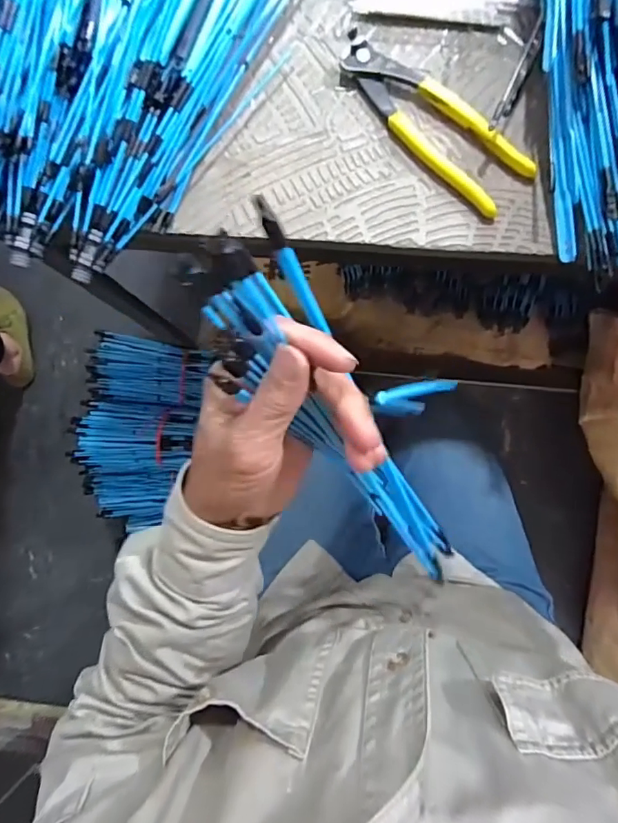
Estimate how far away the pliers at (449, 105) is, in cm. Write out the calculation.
Edges: (353, 27), (523, 179)
Real span across the line of sight: about 17.0 cm
Apparent span = sqrt((523 - 353)^2 + (179 - 27)^2) = 228 px
Focal length: about 510 px
Distance from the camera = focal length * real span / apparent span = 510 * 17.0 / 228 = 38.0 cm
